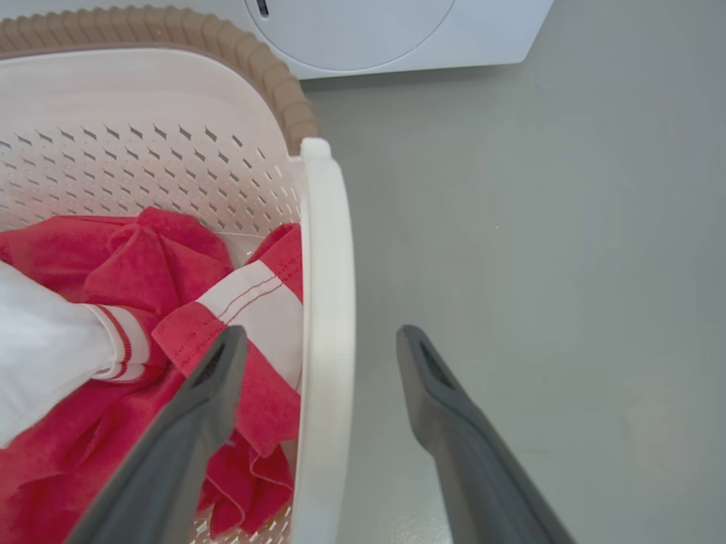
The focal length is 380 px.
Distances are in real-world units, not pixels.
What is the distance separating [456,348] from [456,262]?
5.5cm

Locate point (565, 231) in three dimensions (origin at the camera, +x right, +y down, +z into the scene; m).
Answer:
(0.131, -0.026, 0.258)

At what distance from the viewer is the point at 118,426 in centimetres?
15.0

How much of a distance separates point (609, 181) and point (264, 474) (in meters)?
0.270

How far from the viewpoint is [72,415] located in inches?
5.51

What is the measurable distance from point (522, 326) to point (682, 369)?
99 mm

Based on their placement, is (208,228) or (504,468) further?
(208,228)

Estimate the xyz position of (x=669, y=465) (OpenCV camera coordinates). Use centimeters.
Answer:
(18.1, 11.5, 23.5)

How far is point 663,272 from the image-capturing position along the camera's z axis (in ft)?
0.843

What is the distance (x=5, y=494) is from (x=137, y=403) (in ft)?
0.195

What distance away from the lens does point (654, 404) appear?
0.796 feet

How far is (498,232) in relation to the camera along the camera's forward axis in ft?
0.841

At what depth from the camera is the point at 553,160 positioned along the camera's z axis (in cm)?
25.8

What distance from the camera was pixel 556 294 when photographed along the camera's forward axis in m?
0.254

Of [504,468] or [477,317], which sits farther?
[477,317]

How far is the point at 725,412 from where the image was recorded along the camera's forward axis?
241 mm

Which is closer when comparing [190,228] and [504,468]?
[504,468]
